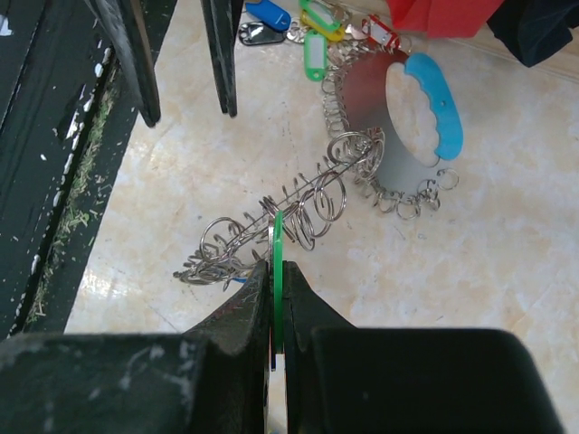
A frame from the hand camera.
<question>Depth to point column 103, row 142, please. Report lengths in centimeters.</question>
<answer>I'd say 34.5 centimeters.</answer>
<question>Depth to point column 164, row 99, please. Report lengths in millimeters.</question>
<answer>Point column 164, row 99 sits about 337 millimeters away.</answer>
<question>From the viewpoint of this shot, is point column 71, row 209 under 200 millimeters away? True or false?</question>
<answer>False.</answer>
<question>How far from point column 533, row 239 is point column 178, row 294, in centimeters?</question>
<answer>About 38.8 centimeters.</answer>
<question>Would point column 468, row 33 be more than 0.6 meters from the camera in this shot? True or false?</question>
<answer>False.</answer>
